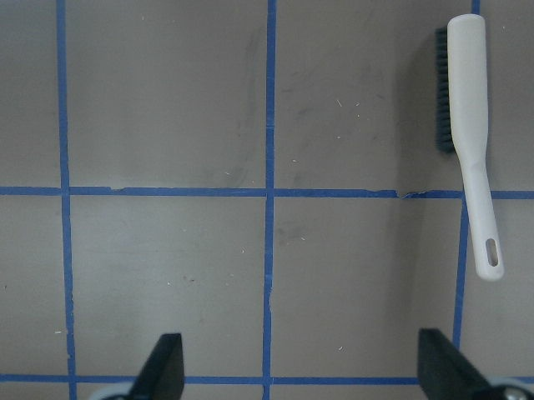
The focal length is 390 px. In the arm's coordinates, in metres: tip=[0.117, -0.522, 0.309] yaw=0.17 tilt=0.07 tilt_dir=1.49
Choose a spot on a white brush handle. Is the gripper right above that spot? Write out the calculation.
White brush handle: pixel (465, 29)
Spot straight below the gripper: (276, 240)
Offset right in the picture ≈ 0.200 m
Offset up in the picture ≈ 0.222 m
Picture right, in the arm's axes = (cos(yaw), sin(yaw)) = (cos(0.17), sin(0.17)) = (0.986, 0.169)
Picture up, in the arm's axes = (-sin(yaw), cos(yaw)) = (-0.169, 0.986)
Move = offset right × picture right + offset up × picture up = 0.200 × (0.986, 0.169) + 0.222 × (-0.169, 0.986) = (0.160, 0.253) m
Goal = tip + move = (0.117, -0.522) + (0.160, 0.253) = (0.277, -0.269) m
Distance to move = √(0.160² + 0.253²) = 0.299 m
Lined up (within 0.02 m)? 0.299 ≥ 0.02, so no
